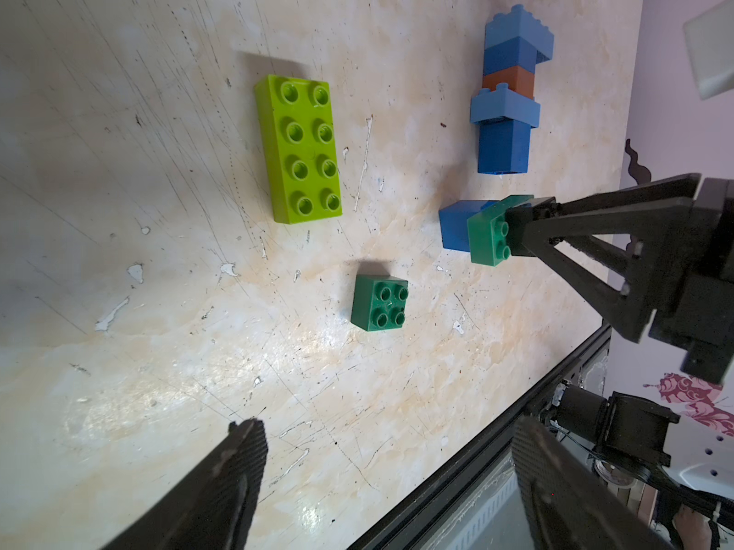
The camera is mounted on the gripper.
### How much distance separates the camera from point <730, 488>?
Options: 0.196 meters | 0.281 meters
0.281 meters

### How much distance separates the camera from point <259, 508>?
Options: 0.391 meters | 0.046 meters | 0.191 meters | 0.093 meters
0.191 meters

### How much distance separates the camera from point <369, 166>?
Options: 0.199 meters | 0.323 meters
0.199 meters

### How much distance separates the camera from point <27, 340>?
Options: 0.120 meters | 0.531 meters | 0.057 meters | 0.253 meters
0.120 meters

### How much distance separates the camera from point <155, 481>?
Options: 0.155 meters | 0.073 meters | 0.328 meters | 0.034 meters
0.155 meters

